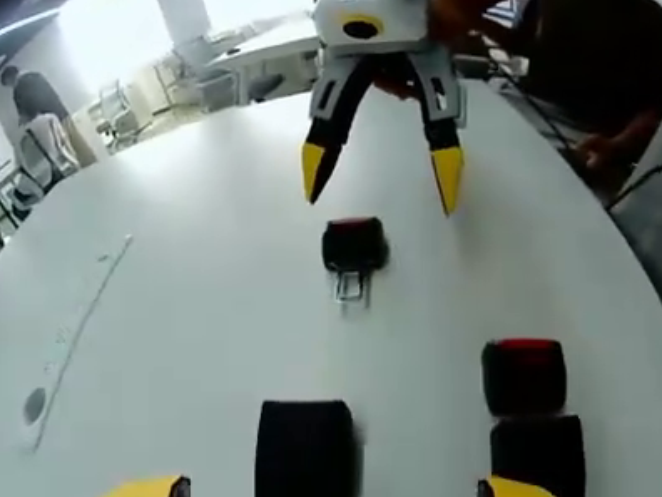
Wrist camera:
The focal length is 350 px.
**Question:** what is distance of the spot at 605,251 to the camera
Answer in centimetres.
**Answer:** Roughly 25.3 cm from the viewpoint.

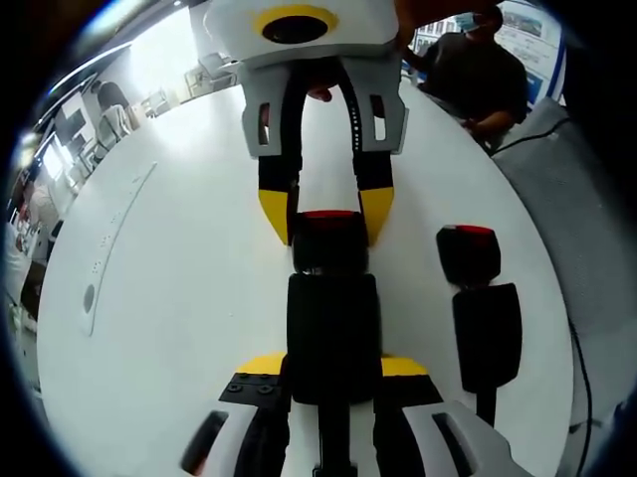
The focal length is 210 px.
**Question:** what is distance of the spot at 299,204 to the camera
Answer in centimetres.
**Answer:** Roughly 18.4 cm from the viewpoint.

